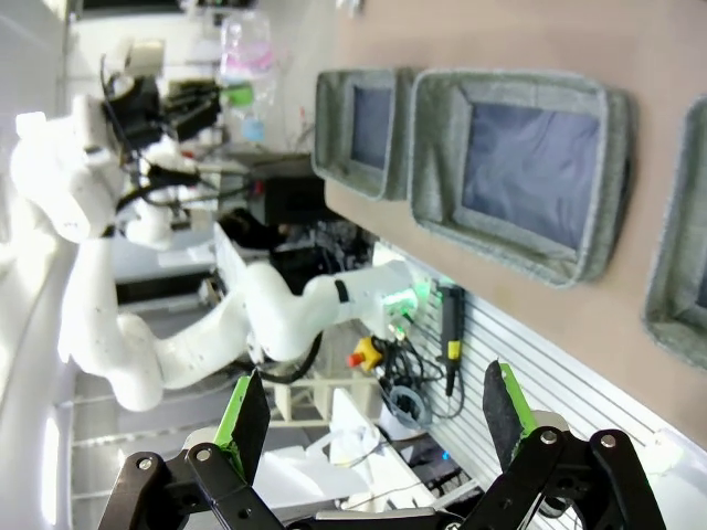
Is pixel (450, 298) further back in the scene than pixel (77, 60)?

no

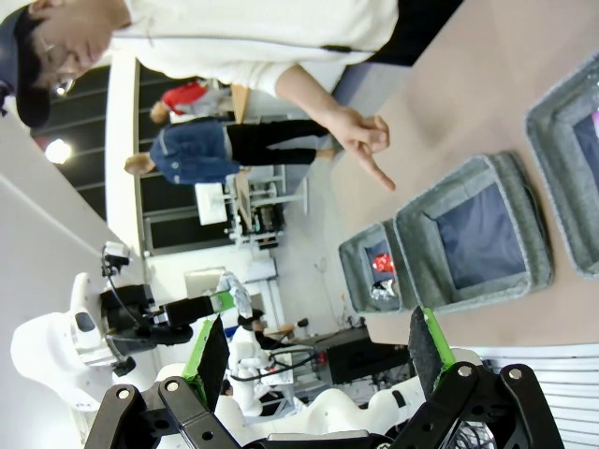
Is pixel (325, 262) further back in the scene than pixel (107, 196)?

no

